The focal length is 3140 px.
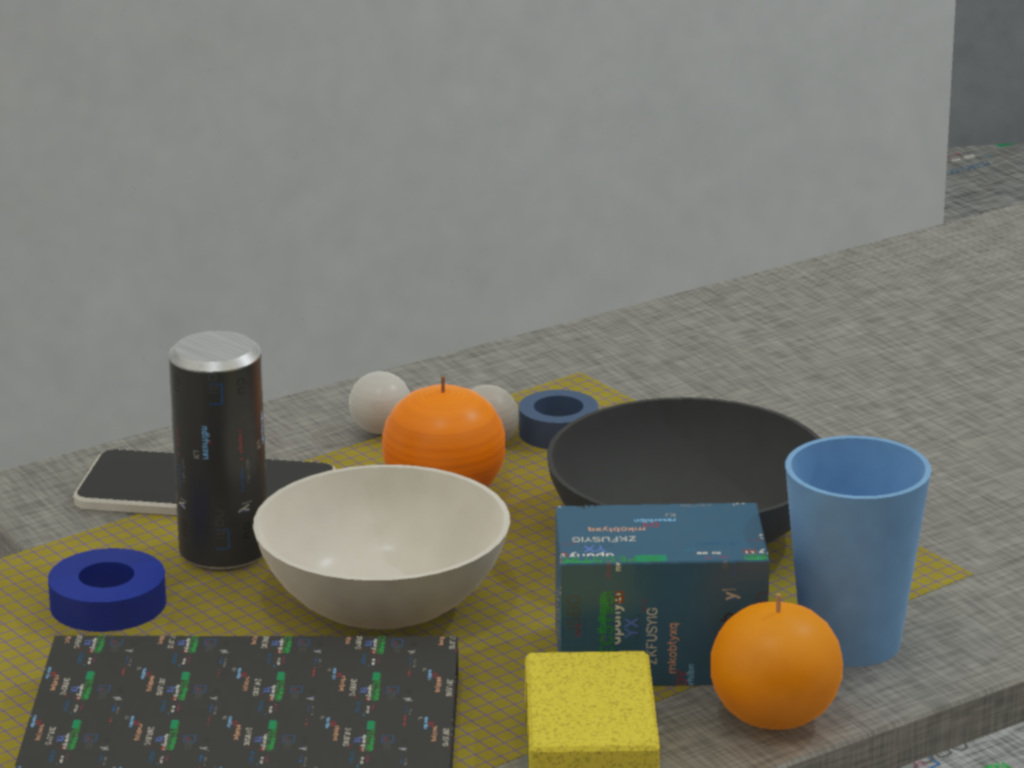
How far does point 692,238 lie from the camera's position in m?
2.51

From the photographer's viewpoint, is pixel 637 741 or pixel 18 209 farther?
pixel 18 209

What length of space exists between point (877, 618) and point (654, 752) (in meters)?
0.19

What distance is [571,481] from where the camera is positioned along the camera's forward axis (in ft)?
6.18

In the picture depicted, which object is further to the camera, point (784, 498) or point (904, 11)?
point (904, 11)

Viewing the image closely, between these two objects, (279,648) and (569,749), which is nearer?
(569,749)

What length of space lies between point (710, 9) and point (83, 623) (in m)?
0.89

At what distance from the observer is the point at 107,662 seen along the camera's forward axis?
1686 millimetres

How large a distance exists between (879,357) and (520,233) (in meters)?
0.40

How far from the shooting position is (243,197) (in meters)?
2.26

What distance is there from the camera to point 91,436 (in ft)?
7.42

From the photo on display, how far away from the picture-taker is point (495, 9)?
232.7cm

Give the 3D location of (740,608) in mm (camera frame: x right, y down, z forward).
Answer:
(123, 121, 1691)

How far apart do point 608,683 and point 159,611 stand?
293mm

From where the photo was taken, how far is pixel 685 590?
5.529ft

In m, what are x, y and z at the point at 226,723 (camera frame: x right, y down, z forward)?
(-0.148, 0.176, 1.626)

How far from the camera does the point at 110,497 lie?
1906 mm
